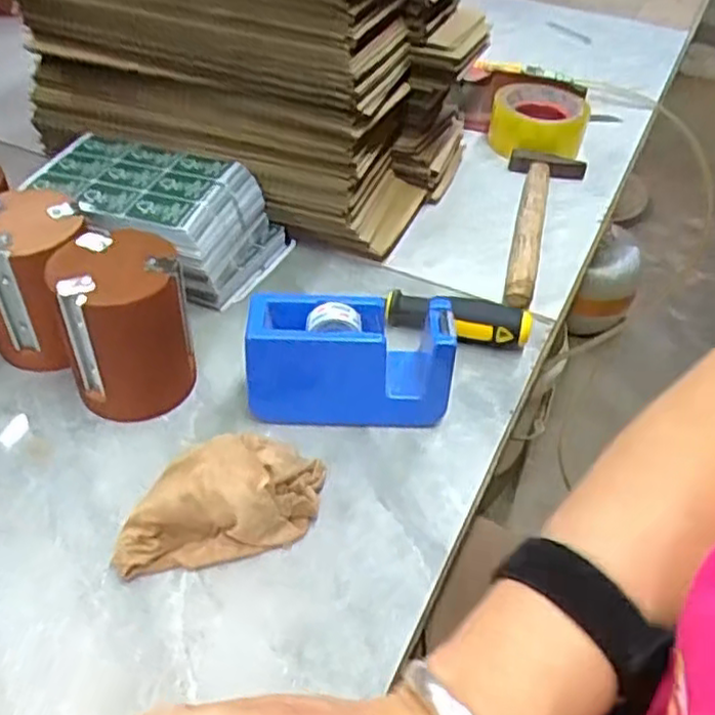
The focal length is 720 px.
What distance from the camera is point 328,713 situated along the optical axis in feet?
0.85

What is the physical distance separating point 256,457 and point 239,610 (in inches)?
3.20

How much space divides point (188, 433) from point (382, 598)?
17.0 cm

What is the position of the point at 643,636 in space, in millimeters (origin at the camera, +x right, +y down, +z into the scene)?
(101, 99, 256)

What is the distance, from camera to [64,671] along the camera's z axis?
0.36m

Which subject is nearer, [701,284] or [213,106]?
[213,106]

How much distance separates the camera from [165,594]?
390 millimetres

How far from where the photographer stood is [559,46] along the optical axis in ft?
3.40

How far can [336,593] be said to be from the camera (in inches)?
15.59

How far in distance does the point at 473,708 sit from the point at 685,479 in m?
0.12

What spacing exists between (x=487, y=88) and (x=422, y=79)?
20.5 centimetres

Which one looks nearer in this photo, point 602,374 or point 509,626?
point 509,626

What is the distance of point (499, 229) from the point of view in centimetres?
65.7

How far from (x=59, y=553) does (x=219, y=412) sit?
0.13m

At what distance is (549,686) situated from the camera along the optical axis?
251 millimetres

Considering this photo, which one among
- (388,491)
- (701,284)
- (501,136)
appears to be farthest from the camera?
(701,284)

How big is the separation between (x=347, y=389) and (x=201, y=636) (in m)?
0.17

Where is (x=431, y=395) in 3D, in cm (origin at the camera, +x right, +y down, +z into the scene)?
(4.8, 2.5, 46.9)

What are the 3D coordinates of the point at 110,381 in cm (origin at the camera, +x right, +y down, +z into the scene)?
(-15.2, 1.5, 44.3)

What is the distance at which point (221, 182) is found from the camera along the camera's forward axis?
55.2cm

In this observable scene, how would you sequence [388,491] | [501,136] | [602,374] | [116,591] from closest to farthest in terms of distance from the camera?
[116,591]
[388,491]
[501,136]
[602,374]

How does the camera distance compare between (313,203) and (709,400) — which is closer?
(709,400)

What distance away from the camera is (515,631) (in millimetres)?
266
